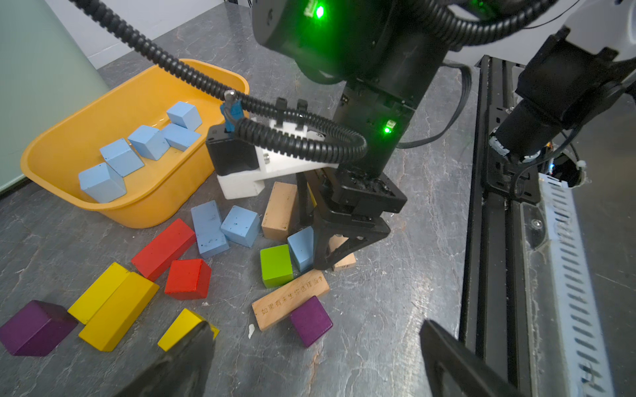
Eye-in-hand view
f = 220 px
Q1. Quick one: how much further out is the point at (269, 295) than the point at (350, 117)? Answer in cm.
A1. 5.8 cm

Q2. Is the point at (353, 120) nearer the camera than the point at (373, 36) is? Write 1 for yes and 0 for no.
A2. 0

Q3. Distance of the point at (452, 340) from the lens? Answer in cm.
A3. 7.8 cm

